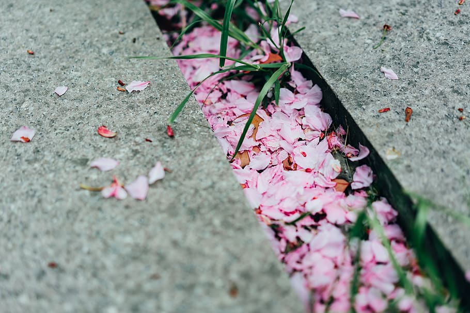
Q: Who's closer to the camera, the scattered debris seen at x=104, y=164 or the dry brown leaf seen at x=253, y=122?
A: The nearer one is the scattered debris.
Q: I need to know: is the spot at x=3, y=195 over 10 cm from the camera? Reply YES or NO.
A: YES
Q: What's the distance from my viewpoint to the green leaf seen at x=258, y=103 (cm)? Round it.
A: Approximately 29 cm.
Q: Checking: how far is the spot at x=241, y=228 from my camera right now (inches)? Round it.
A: Approximately 10 in.
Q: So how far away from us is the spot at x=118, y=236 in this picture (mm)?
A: That's 257 mm.
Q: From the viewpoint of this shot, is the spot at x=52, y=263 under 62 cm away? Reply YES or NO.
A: YES
